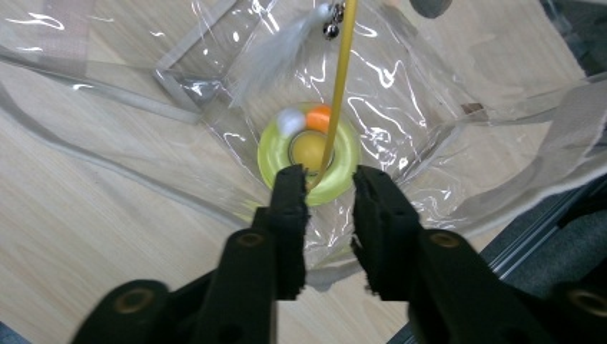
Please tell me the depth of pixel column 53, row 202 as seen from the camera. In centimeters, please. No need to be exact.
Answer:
About 28 centimeters.
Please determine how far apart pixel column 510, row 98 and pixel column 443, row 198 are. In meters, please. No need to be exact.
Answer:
Roughly 0.13 meters.
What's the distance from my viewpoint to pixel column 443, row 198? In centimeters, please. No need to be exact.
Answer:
Pixel column 443, row 198 sits about 33 centimeters away.
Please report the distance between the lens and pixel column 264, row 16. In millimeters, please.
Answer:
That's 288 millimeters.
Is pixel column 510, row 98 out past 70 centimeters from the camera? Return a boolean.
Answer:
false
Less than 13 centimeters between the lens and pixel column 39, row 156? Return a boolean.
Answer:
false
